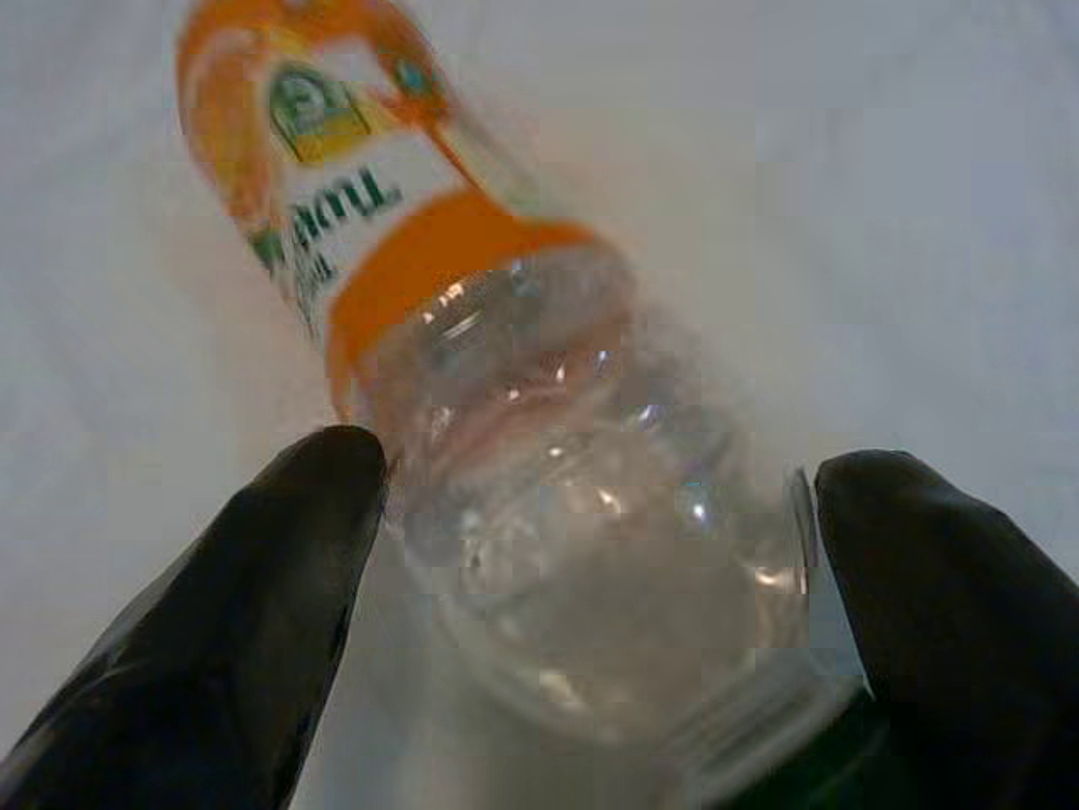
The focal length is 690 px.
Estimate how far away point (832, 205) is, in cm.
15.3
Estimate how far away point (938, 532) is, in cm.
7.3
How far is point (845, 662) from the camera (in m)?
0.090
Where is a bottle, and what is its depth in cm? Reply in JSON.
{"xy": [597, 530], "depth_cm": 9.9}
